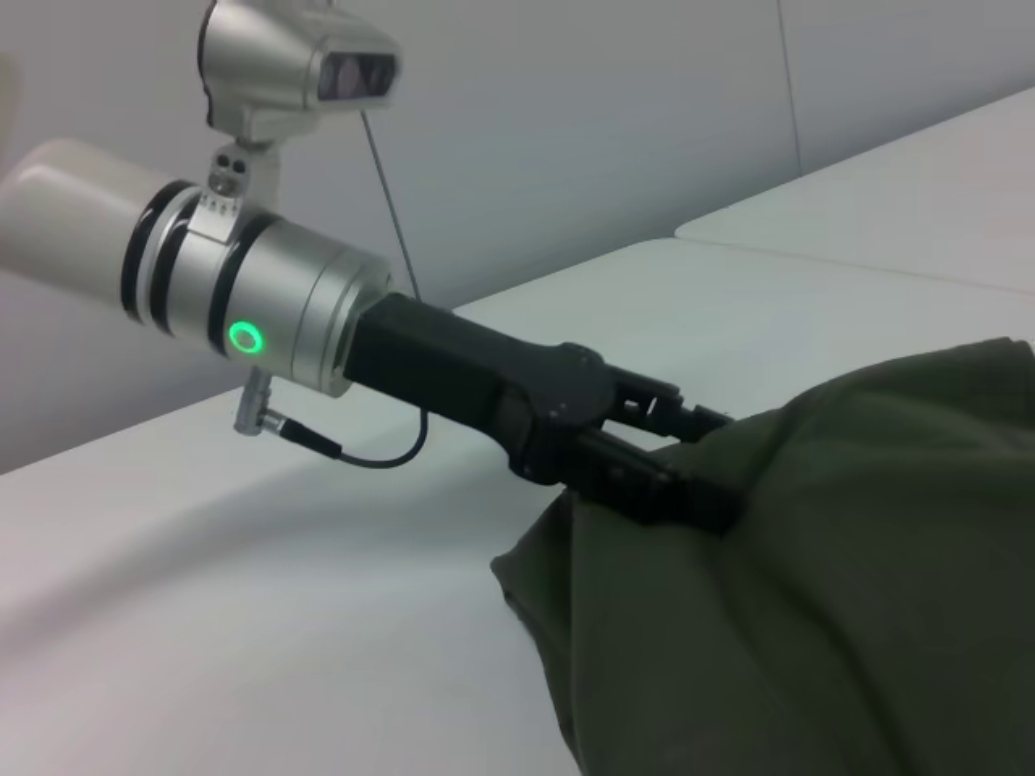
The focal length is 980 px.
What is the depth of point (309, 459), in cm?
54.6
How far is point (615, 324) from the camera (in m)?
0.637
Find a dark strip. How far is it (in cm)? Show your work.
Pixel: (261, 222)
Endpoints: (210, 343), (262, 212)
Apparent size = √((262 - 210)² + (343 - 212)²) = 141 px
Actual size ≈ 5.4 cm
Depth = focal length · actual size / apparent size = 980 · 5.4 / 141 = 37.5 cm
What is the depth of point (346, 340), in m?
0.375
